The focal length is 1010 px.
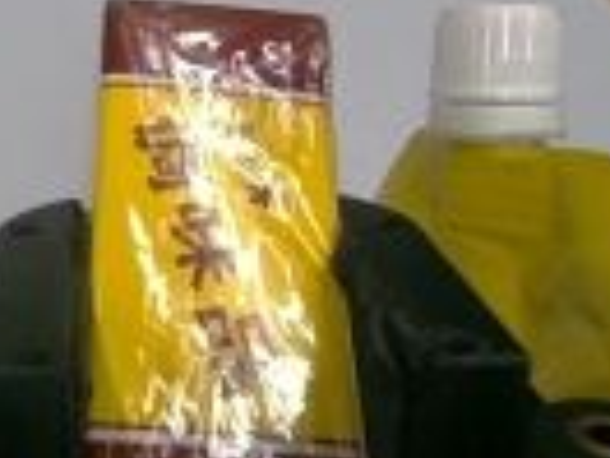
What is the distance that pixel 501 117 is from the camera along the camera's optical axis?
0.161 m

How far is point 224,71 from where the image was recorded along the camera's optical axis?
0.114 metres

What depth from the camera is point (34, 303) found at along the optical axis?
0.083 meters

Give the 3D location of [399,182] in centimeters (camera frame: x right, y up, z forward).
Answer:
(1.8, 0.9, 20.6)

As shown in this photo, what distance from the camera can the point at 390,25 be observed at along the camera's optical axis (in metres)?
0.432

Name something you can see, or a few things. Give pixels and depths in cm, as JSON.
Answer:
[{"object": "yellow spouted pouch", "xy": [529, 238], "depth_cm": 15.8}]

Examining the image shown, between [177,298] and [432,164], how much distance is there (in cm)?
10.2

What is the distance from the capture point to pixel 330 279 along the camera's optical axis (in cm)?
9.7

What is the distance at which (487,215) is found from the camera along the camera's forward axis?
16.4 centimetres

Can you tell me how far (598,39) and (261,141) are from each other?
1.272 ft

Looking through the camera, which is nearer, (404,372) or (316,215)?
(404,372)

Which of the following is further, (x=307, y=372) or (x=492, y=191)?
(x=492, y=191)

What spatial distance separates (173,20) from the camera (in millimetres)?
119

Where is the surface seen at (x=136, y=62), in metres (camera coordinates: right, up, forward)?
(-0.019, 0.019, 0.112)

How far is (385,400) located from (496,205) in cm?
8.2

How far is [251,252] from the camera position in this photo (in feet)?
0.316

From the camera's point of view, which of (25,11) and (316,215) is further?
(25,11)
